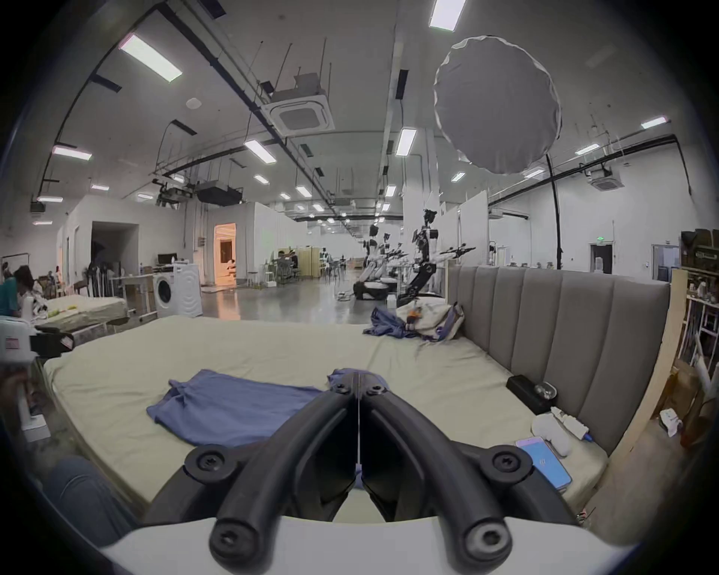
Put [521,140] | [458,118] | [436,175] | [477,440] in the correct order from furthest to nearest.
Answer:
[436,175]
[458,118]
[521,140]
[477,440]

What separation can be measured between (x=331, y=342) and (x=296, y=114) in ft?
11.97

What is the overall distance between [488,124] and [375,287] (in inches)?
145.26

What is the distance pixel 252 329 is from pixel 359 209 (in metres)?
7.74

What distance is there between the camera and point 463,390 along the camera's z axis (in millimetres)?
525

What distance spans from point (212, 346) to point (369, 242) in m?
3.86

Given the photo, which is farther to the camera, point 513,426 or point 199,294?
point 199,294

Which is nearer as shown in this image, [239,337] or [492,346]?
[492,346]

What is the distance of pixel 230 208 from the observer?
6.57 metres

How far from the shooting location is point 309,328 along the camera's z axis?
1.14 meters

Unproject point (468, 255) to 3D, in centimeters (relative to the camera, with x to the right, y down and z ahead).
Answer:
(169.1, -50.1, 301.9)

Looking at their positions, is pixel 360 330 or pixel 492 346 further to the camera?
pixel 360 330

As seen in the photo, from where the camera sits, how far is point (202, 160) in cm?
403.4

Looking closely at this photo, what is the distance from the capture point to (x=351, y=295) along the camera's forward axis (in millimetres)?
4846

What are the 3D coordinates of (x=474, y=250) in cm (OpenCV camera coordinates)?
(166.6, -54.2, 277.2)

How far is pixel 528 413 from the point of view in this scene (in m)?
0.36

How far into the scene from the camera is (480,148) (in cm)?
94.4

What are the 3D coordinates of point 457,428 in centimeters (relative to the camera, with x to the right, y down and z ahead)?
(21.9, 31.6, 37.9)

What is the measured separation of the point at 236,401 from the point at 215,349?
425mm

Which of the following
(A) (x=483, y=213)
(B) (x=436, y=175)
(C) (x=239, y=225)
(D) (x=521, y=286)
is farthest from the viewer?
(C) (x=239, y=225)

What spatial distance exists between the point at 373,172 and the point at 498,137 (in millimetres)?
7776

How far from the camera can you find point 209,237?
21.934ft

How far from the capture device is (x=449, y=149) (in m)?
5.96
